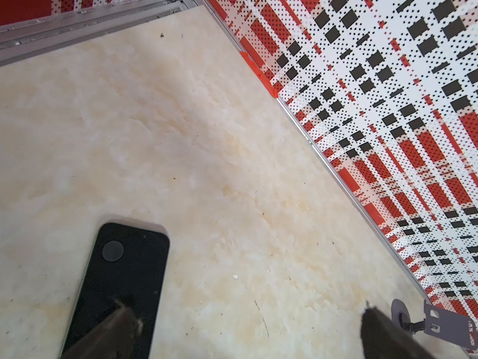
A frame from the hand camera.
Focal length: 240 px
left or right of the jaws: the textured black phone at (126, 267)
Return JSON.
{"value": "left"}
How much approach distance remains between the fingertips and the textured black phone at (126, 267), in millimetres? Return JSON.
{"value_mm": 118}
